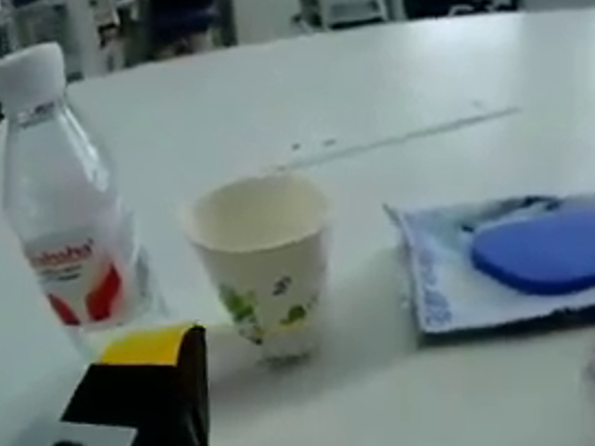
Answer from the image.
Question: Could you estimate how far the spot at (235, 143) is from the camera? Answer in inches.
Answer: 20.0

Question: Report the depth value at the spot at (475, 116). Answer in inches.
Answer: 19.2

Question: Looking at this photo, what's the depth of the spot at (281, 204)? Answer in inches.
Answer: 9.9

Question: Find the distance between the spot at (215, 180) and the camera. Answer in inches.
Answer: 17.3

